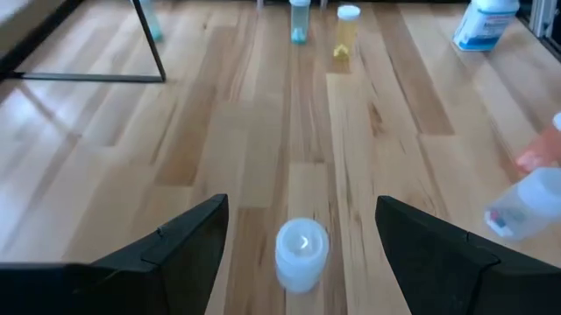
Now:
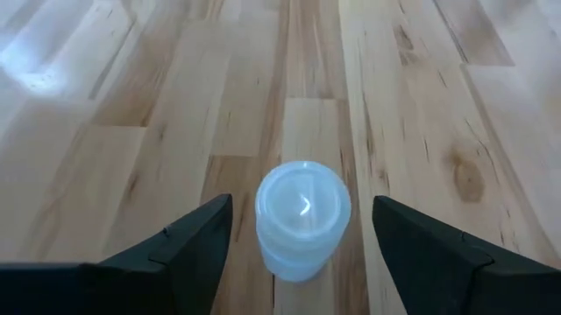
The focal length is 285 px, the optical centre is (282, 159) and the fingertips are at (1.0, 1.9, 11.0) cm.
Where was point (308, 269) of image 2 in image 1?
[307, 282]
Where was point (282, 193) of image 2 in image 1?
[291, 236]
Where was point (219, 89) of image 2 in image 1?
[242, 156]
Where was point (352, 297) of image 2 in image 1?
[336, 303]
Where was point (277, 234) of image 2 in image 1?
[288, 259]
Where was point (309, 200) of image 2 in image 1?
[307, 239]
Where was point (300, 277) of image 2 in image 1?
[301, 289]
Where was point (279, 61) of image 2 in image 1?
[284, 133]
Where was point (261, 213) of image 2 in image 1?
[279, 247]
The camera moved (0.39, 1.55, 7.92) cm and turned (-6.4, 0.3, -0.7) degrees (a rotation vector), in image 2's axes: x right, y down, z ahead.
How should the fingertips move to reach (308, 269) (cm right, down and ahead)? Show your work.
In image 1: (307, 282)
Lens distortion: small
With the camera's turn undone = (307, 282) rotated by (6.4, -0.3, 0.7) degrees = (303, 246)
Shift in y = 246 − 269 = -23 px
Pixels from centre = 246 − 159 = 87 px
Depth = (focal length × move down − pixels from centre × move ahead) / shift = (285 × 1.55 − 87 × 7.92) / (-23) = (441.75 − 689.04) / (-23) = -247.29 / (-23) = 10.8 cm
Right of the camera = (x − centre x) × depth / focal length = (308 − 282) × 10.8 / 285 = 1.0 cm
Down from the camera = (y − centre y) × depth / focal length = (269 − 159) × 10.8 / 285 = 4.2 cm
Offset = (right, down, depth) − fingertips = (1.0, 4.2, 10.8) − (1.0, 1.9, 11.0) = (0.0, 2.3, -0.2) cm
Between the fingers? no
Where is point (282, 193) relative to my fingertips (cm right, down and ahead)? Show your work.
In image 1: (291, 236)
Lens distortion: small
With the camera's turn undone = (291, 236) rotated by (6.4, -0.3, 0.7) degrees = (289, 203)
Shift in y = 203 − 193 = 10 px
Pixels from centre = 203 − 159 = 44 px
Depth = (focal length × move down − pixels from centre × move ahead) / shift = (285 × 1.55 − 44 × 7.92) / 10 = (441.75 − 348.48) / 10 = 93.27 / 10 = 9.3 cm
Right of the camera = (x − centre x) × depth / focal length = (282 − 282) × 9.3 / 285 = 0.0 cm
Down from the camera = (y − centre y) × depth / focal length = (193 − 159) × 9.3 / 285 = 1.1 cm
Offset = (right, down, depth) − fingertips = (0.0, 1.1, 9.3) − (1.0, 1.9, 11.0) = (-1.0, -0.8, -1.7) cm
Between the fingers? maybe
